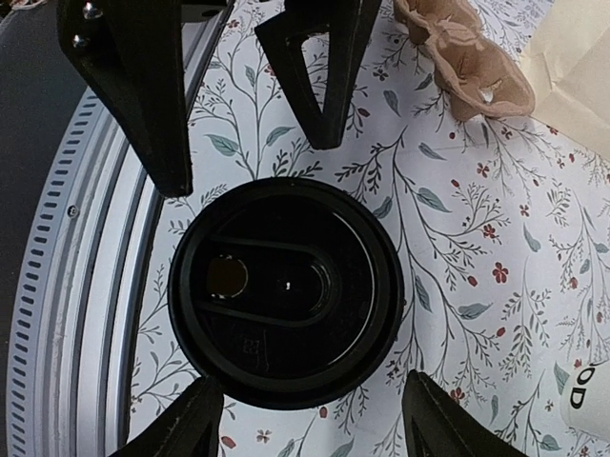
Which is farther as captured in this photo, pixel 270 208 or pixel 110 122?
pixel 110 122

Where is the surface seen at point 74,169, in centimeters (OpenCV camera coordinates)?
(-21.4, -5.2, 24.5)

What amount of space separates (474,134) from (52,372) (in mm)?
429

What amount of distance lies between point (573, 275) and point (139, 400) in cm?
38.5

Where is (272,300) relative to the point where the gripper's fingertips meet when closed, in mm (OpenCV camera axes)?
(-13, -28, 12)

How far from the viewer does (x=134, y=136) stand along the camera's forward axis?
0.292 ft

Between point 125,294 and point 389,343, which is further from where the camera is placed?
point 125,294

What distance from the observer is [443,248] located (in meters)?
0.237

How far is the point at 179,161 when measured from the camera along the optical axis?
0.087 meters

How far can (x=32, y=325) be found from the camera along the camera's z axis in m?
0.200

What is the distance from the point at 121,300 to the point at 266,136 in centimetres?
17.5

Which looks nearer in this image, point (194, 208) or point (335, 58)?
point (335, 58)

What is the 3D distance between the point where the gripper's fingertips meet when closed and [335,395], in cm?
1.3

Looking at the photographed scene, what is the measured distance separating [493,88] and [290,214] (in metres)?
0.288

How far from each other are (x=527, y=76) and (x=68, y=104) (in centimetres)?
52.2

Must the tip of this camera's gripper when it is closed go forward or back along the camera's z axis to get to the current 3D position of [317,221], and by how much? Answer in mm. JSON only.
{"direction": "forward", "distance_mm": 21}

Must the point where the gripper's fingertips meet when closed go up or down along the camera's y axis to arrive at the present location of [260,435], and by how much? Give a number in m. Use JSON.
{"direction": "down", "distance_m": 0.092}

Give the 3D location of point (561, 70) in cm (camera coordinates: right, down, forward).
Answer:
(24.8, -15.1, 22.2)

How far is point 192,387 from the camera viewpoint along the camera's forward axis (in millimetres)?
84

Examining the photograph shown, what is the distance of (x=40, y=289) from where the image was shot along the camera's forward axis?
0.210 m

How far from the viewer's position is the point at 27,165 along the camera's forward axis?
9.66 inches

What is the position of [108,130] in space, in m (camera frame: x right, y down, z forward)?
(-0.186, -0.090, 0.257)

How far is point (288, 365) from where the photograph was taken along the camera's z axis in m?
0.098

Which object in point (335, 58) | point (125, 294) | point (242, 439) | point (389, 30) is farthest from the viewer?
point (389, 30)

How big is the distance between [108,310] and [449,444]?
24.0cm

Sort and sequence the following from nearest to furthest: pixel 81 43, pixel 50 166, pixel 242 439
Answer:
pixel 81 43 < pixel 242 439 < pixel 50 166

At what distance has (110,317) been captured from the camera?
0.691ft
